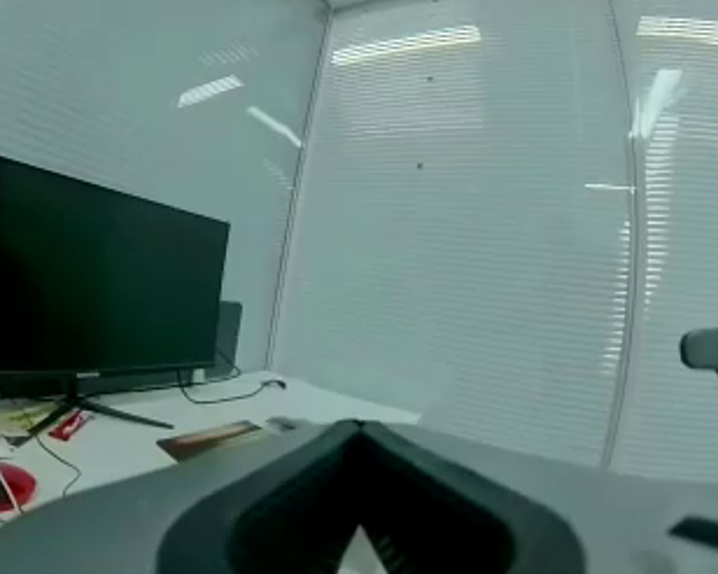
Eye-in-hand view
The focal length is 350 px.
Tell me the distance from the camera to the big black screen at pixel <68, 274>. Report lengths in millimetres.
523 millimeters
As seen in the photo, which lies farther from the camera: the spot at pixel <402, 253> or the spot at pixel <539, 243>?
the spot at pixel <402, 253>
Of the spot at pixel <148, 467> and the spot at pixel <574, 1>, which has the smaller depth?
the spot at pixel <148, 467>
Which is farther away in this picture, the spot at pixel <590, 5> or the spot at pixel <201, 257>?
the spot at pixel <590, 5>
